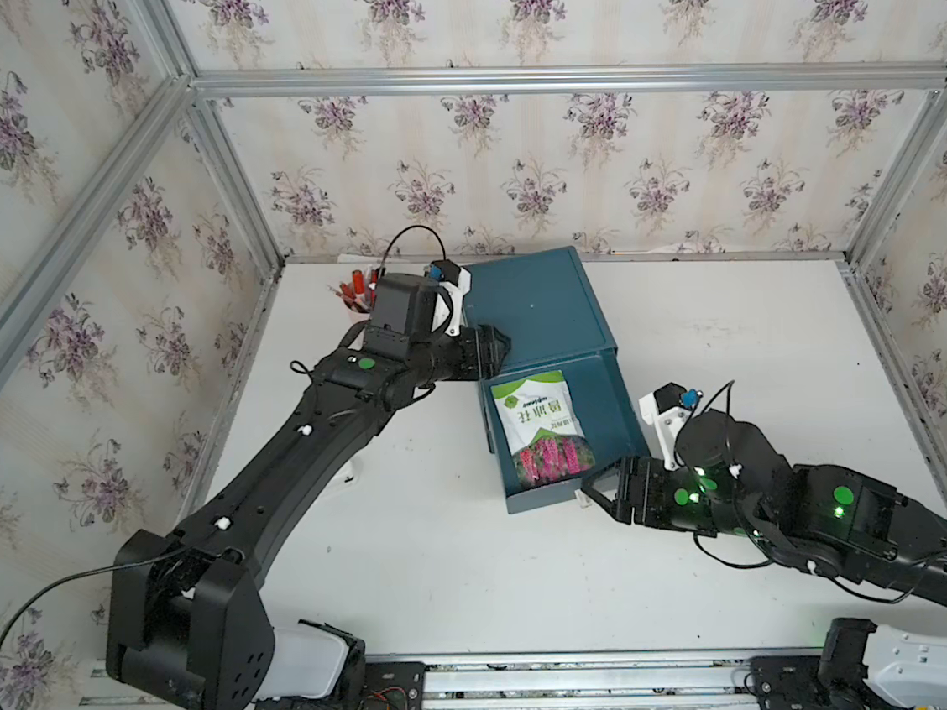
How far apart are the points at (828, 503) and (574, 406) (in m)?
0.389
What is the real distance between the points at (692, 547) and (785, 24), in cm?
79.0
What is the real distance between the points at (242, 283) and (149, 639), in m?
0.833
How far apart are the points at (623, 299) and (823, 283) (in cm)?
39.7
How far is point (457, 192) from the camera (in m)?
1.154
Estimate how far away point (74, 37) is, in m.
0.747
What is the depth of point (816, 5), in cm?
91.2
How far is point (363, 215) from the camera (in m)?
1.179
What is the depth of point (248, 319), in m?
1.176
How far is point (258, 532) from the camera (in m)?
0.441
